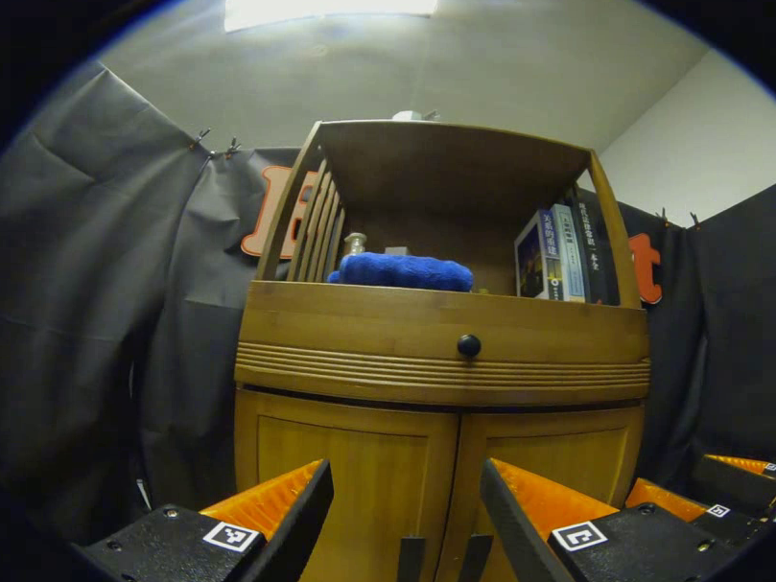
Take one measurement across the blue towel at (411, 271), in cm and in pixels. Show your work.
Physical span ≈ 17.2 cm
Endpoints: (339, 266), (472, 276)
Span in the image = √((472 − 339)² + (276 − 266)²) = 133 px
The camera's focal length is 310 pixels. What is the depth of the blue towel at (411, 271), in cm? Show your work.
Depth = focal length × physical span / span in the image = 310 × 17.2 / 133 = 40.1 cm
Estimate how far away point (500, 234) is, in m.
0.742
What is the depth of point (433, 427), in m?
0.310
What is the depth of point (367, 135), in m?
0.522
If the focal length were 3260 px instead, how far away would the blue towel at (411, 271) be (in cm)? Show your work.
Depth = focal length × physical span / span in the image = 3260 × 17.2 / 133 = 421.6 cm
